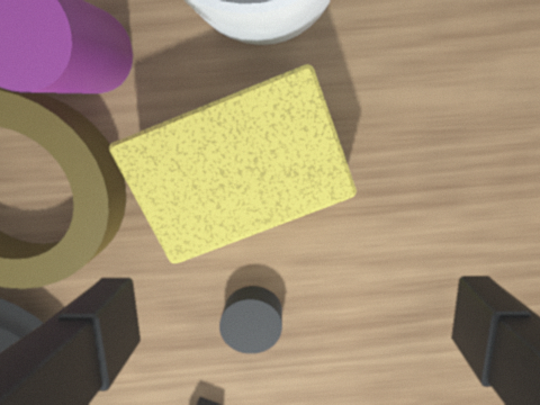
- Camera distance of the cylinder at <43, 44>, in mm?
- 157 mm.
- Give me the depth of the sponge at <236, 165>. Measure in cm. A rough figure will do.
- 19 cm.
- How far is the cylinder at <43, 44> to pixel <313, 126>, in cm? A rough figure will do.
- 12 cm.
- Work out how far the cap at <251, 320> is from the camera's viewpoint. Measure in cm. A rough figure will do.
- 24 cm.
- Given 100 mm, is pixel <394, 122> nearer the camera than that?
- No.
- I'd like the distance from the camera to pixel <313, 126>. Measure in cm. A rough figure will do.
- 18 cm.
